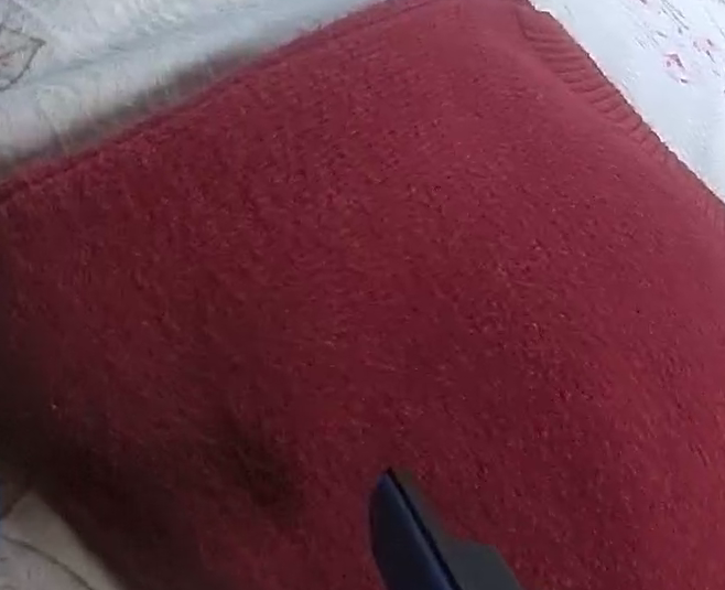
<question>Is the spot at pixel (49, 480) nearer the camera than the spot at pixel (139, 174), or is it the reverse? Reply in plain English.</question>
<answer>Pretty sure it's the spot at pixel (49, 480).</answer>
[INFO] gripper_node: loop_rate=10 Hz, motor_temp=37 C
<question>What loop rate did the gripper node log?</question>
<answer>10 Hz</answer>
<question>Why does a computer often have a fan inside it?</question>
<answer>A fan moves air over the hot parts to keep them from overheating.</answer>
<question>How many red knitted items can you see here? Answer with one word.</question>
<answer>One</answer>
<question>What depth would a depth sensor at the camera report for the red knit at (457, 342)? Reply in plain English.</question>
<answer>Roughly 16.8 cm from the viewpoint.</answer>
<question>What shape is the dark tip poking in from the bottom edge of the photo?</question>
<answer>Narrow and tapered</answer>
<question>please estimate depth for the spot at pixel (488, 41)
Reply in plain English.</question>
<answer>Looks like 24.9 cm.</answer>
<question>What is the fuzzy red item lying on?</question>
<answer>The fuzzy red item is lying on a pale, patterned surface.</answer>
